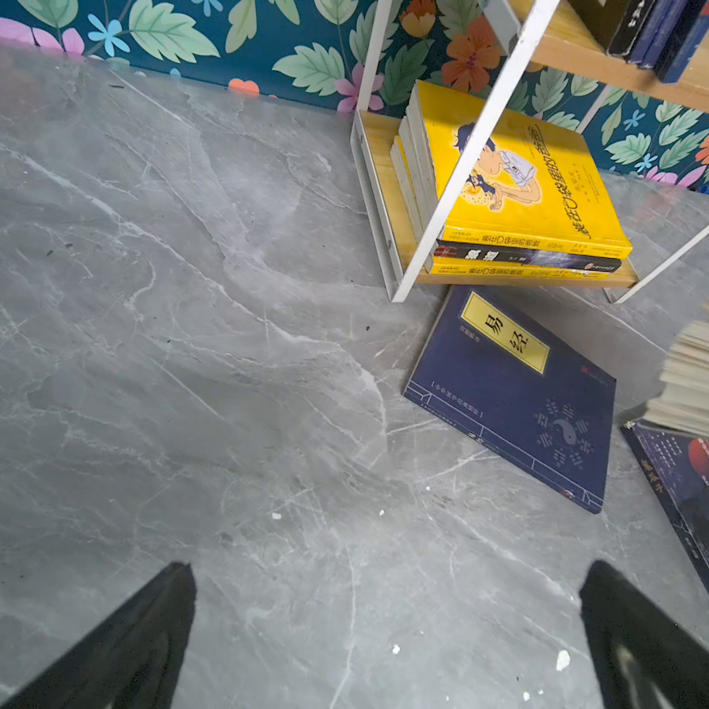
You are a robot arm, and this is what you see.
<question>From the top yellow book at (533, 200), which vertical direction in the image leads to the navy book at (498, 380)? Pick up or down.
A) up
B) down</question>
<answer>B</answer>
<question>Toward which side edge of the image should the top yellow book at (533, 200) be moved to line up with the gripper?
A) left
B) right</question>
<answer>A</answer>
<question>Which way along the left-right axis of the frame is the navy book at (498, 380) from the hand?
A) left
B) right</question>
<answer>B</answer>
